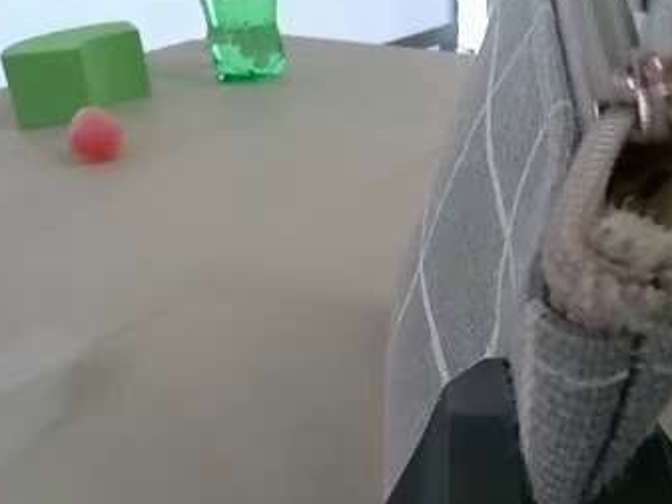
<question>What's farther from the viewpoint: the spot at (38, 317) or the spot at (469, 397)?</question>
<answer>the spot at (38, 317)</answer>
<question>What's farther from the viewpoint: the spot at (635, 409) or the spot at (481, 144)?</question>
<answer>the spot at (481, 144)</answer>
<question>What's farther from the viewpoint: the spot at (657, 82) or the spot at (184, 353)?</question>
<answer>the spot at (184, 353)</answer>
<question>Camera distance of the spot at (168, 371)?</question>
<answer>~27.6 cm</answer>
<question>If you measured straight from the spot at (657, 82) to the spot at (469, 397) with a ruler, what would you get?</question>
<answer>~3.5 cm</answer>
